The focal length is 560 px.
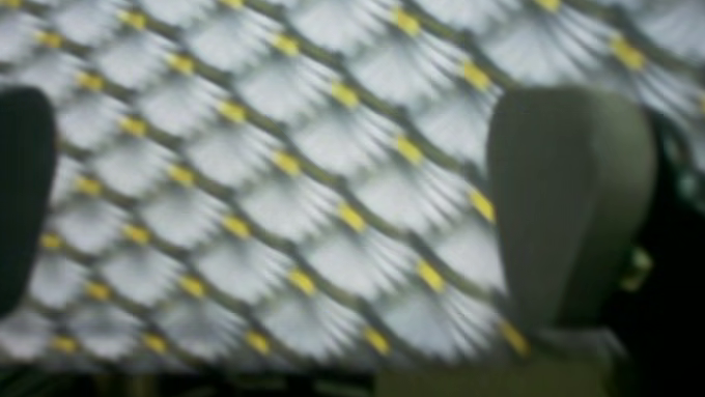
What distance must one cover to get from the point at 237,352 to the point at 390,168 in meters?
0.08

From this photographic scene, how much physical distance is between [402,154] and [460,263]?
3.6 centimetres

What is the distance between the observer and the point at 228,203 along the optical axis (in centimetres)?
18.7

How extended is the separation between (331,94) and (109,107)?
8.4 cm

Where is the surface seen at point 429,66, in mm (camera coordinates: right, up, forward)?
(23, 40, 171)

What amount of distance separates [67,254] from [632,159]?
19.4cm

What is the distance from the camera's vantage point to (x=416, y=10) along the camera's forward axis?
171 mm

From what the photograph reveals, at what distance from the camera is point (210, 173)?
188 millimetres

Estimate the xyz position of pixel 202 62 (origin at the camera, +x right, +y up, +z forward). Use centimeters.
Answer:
(-5.2, 4.7, 18.7)

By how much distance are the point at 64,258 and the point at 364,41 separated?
13.6 cm

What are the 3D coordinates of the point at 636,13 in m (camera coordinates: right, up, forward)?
(0.075, 0.050, 0.159)

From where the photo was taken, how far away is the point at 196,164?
189 mm

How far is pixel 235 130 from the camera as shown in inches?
7.31

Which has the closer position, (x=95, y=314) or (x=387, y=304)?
(x=387, y=304)

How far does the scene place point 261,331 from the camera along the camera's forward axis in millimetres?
187

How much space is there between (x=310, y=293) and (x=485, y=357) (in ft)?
0.18

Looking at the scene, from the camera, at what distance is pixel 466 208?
0.564 feet

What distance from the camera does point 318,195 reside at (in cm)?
18.1

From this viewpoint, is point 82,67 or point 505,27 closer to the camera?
point 505,27

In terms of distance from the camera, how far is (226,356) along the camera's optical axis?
190mm

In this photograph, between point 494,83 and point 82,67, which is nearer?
point 494,83
